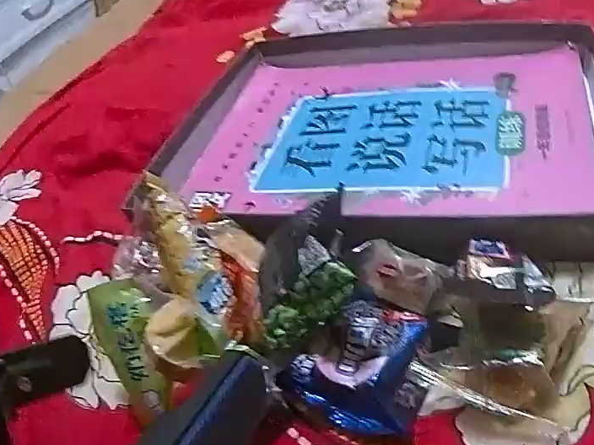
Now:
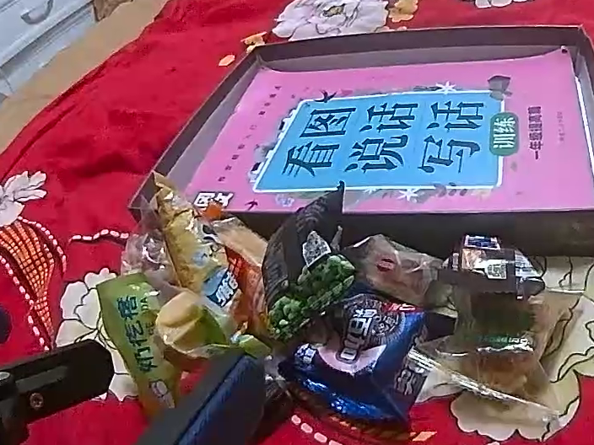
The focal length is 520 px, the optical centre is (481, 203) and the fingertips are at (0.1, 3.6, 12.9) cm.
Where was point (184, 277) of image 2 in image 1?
[177, 282]
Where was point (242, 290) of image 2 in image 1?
[237, 296]
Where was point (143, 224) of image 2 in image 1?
[136, 226]
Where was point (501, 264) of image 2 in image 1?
[509, 272]
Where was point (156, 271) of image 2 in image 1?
[148, 276]
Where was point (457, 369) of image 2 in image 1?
[462, 383]
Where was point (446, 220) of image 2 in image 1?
[451, 223]
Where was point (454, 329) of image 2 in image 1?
[459, 340]
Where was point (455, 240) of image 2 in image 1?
[460, 245]
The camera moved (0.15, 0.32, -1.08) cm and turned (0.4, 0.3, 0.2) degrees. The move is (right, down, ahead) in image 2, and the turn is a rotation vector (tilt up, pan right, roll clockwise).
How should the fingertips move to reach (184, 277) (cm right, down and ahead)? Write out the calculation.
In image 1: (177, 282)
Lens distortion: too large to triangulate
Estimated depth ≈ 22.7 cm
Right of the camera ≈ -14.8 cm
Down from the camera ≈ 3.7 cm
Offset = (right, down, depth) - fingertips = (-14.8, 3.7, 22.7) - (0.1, 3.6, 12.9) = (-14.9, 0.1, 9.8) cm
Is that point where the fingertips would close? no
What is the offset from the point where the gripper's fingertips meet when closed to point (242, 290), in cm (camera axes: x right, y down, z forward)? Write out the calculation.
In image 1: (237, 296)
Lens distortion: too large to triangulate
Estimated depth ≈ 24.0 cm
Right of the camera ≈ -12.1 cm
Down from the camera ≈ 4.4 cm
Offset = (right, down, depth) - fingertips = (-12.1, 4.4, 24.0) - (0.1, 3.6, 12.9) = (-12.2, 0.8, 11.1) cm
Is that point where the fingertips would close? no
